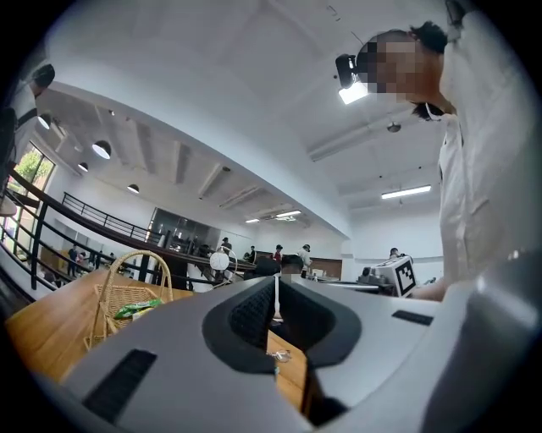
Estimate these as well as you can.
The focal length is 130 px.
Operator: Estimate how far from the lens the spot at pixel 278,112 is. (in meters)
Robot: In this image, the depth of the spot at pixel 278,112 is roughly 2.04 m.
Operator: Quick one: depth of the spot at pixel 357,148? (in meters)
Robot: The camera is separated from the spot at pixel 357,148 by 2.25 m.
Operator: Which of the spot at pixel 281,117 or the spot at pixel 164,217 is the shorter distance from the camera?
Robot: The nearer to the camera, of the spot at pixel 281,117 and the spot at pixel 164,217, is the spot at pixel 281,117.
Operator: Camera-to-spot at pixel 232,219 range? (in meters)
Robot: Along the camera's viewing axis, the spot at pixel 232,219 is 6.31 m out.
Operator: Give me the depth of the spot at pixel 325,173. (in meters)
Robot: The spot at pixel 325,173 lies at roughly 3.16 m from the camera.
